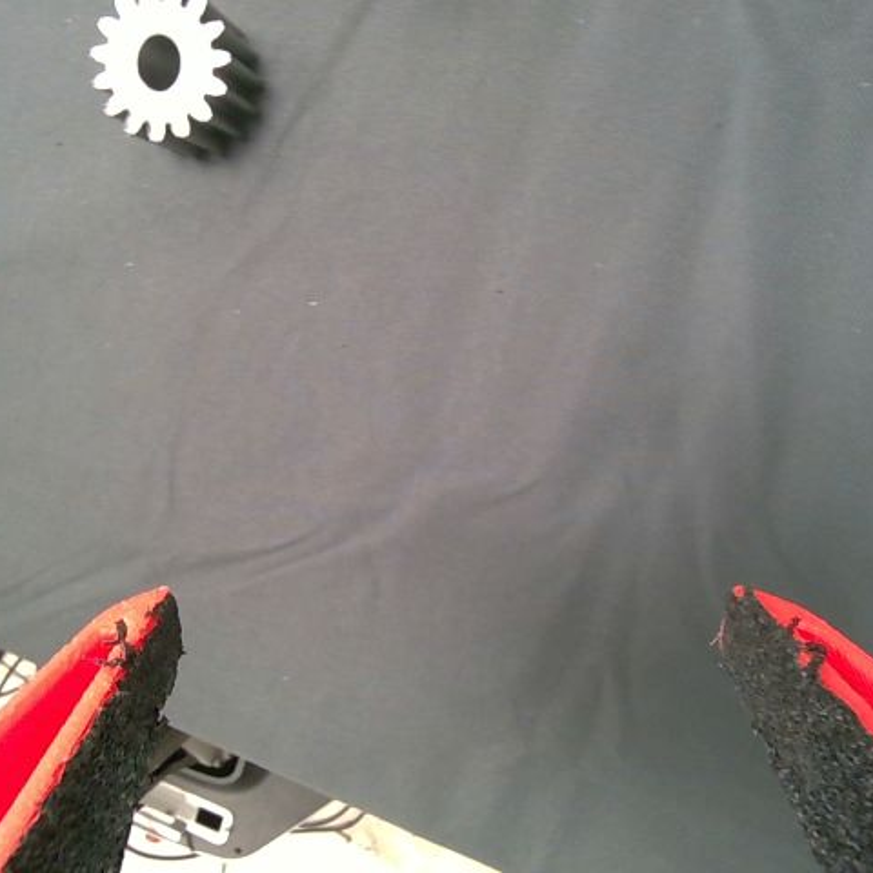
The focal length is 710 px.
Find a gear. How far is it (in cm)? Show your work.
Position in the image: (177, 62)
Opposite edges: (95, 76), (257, 76)
Size in pixels = 257 - 95 = 162 px
Actual size ≈ 4.6 cm
Depth = focal length × actual size / size in pixels = 710 × 4.6 / 162 = 20.2 cm
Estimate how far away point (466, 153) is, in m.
0.205
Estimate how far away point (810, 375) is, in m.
0.197
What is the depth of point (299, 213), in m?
0.218
